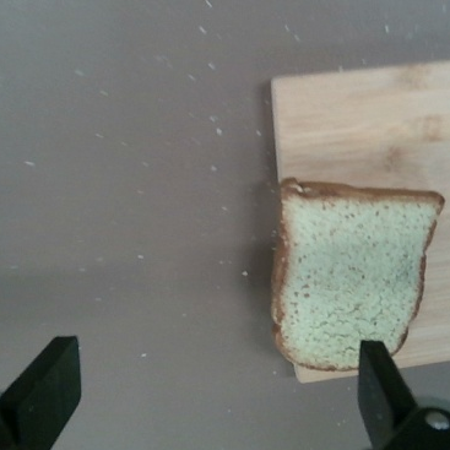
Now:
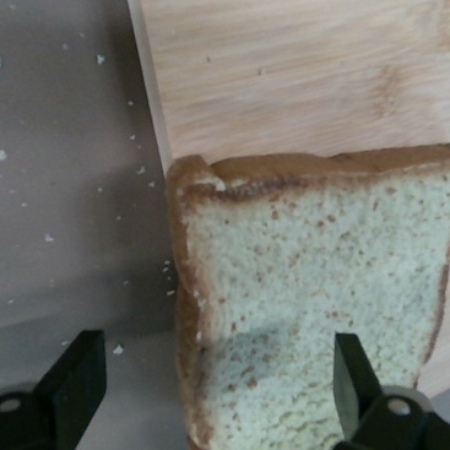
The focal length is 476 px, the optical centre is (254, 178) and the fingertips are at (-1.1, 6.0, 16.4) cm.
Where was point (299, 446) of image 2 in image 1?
[330, 347]
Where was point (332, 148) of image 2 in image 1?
[361, 184]
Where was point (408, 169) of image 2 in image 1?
[395, 197]
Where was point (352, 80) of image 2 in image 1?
[373, 152]
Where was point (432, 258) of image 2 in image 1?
[413, 250]
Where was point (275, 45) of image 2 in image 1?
[334, 133]
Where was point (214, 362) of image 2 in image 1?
[289, 276]
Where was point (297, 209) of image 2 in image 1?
[335, 207]
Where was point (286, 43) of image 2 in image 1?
[339, 132]
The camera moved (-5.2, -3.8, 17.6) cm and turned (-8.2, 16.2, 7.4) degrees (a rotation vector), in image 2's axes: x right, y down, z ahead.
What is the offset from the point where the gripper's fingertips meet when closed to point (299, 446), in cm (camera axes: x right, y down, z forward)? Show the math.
Match in image 1: (330, 347)
Lens distortion: small
Corrected for the turn = (330, 347) rotated by (8.2, -16.2, -7.4) degrees = (210, 270)
Shift in y = 270 - 446 = -176 px
Pixels from centre = 270 - 178 = 92 px
Depth = (focal length * move down - pixels from centre * move ahead) / shift = (476 * (-3.8) - 92 * 17.6) / (-176) = (-1808.8 - 1619.2) / (-176) = -3428 / (-176) = 19.5 cm
Right of the camera = (x - centre x) * depth / focal length = (299 - 254) * 19.5 / 476 = 1.8 cm
Down from the camera = (y - centre y) * depth / focal length = (446 - 178) * 19.5 / 476 = 11.0 cm
Offset = (right, down, depth) - fingertips = (1.8, 11.0, 19.5) - (-1.1, 6.0, 16.4) = (2.9, 5.0, 3.1) cm
Between the fingers? no
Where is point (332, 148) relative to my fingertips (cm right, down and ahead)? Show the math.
Match in image 1: (361, 184)
Lens distortion: small
Corrected for the turn = (361, 184) rotated by (8.2, -16.2, -7.4) degrees = (221, 111)
Shift in x = 221 - 332 = -111 px
Pixels from centre = 221 - 254 = -33 px
Depth = (focal length * move right - pixels from centre * move ahead) / shift = (476 * (-5.2) - (-33) * 17.6) / (-111) = (-2475.2 - (-580.8)) / (-111) = -1894.4 / (-111) = 17.1 cm
Right of the camera = (x - centre x) * depth / focal length = (332 - 254) * 17.1 / 476 = 2.8 cm
Down from the camera = (y - centre y) * depth / focal length = (148 - 178) * 17.1 / 476 = -1.1 cm
Offset = (right, down, depth) - fingertips = (2.8, -1.1, 17.1) - (-1.1, 6.0, 16.4) = (3.9, -7.1, 0.7) cm
Between the fingers? no
